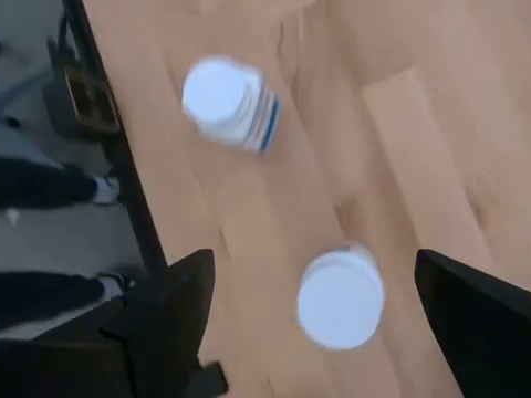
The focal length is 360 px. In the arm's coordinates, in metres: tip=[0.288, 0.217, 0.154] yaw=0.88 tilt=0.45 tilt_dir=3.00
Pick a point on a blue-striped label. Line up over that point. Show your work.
Blue-striped label: pixel (264, 119)
Going straight down, the gripper lands at: (352, 231)
Gap right in the image ≈ -0.060 m
Gap up in the image ≈ 0.082 m
Image right, in the arm's axes = (cos(yaw), sin(yaw)) = (cos(0.88), sin(0.88)) = (0.637, 0.771)
Image up, in the arm's axes = (-sin(yaw), cos(yaw)) = (-0.771, 0.637)
Move = gap right · image right + gap up · image up = -0.060 · (0.637, 0.771) + 0.082 · (-0.771, 0.637) = (-0.101, 0.006) m
New position = tip + move = (0.288, 0.217) + (-0.101, 0.006) = (0.187, 0.223) m
Length of the move = √((-0.101)² + 0.006²) = 0.101 m
Lined up already (within 0.02 m)? 0.101 ≥ 0.02, so no
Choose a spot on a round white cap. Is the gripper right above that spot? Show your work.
Round white cap: pixel (342, 299)
Going straight down, the gripper lands at: (352, 231)
Gap right in the image ≈ 0.000 m
Gap up in the image ≈ -0.028 m
Image right, in the arm's axes = (cos(yaw), sin(yaw)) = (cos(0.88), sin(0.88)) = (0.637, 0.771)
Image up, in the arm's axes = (-sin(yaw), cos(yaw)) = (-0.771, 0.637)
Move = gap right · image right + gap up · image up = 0.000 · (0.637, 0.771) + (-0.028) · (-0.771, 0.637) = (0.022, -0.018) m
New position = tip + move = (0.288, 0.217) + (0.022, -0.018) = (0.310, 0.199) m
Length of the move = √(0.022² + (-0.018)²) = 0.028 m
Lined up (within 0.02 m)? 0.028 ≥ 0.02, so no
